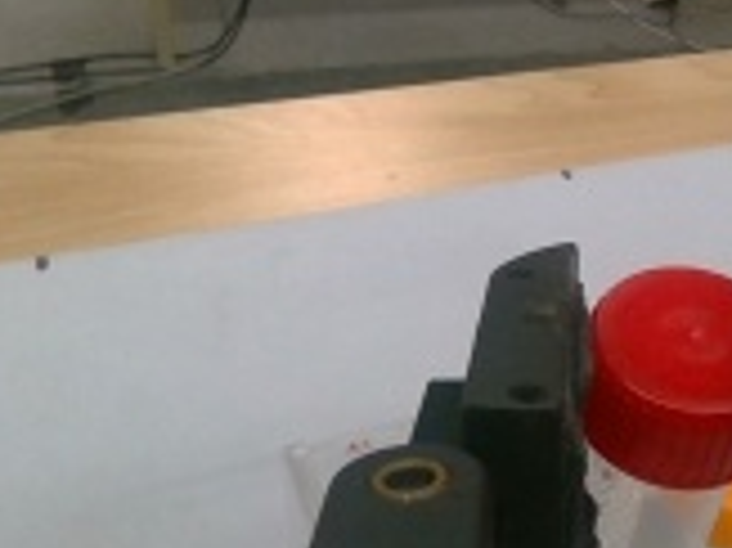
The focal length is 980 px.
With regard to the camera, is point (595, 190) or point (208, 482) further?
point (595, 190)

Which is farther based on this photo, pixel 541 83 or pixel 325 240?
pixel 541 83

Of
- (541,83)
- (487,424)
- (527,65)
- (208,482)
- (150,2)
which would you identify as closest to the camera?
(487,424)

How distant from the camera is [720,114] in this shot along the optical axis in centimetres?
47.9

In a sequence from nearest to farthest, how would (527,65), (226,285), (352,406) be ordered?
(352,406)
(226,285)
(527,65)

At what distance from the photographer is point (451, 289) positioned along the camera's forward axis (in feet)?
1.166

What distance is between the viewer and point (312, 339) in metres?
0.339

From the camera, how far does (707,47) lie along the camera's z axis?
1830 mm

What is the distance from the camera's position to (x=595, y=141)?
45.8cm

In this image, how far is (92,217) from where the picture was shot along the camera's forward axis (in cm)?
40.9

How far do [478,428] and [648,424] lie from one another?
24 millimetres

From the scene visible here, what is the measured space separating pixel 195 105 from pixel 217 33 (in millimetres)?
200

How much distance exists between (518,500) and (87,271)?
300 millimetres

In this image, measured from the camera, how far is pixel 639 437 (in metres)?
0.095

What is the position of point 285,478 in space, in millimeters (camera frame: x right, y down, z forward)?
(-23, 61, 299)

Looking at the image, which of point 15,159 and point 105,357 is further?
point 15,159

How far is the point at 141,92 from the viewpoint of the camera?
1.648 m

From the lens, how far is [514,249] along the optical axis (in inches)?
14.62

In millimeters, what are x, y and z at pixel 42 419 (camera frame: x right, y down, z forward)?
(-93, 44, 314)

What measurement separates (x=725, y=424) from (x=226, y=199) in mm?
342

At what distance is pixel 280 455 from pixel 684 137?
27.2cm

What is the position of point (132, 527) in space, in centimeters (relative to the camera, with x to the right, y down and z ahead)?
(-6.3, 7.1, 28.7)

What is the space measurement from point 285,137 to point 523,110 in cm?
11.4
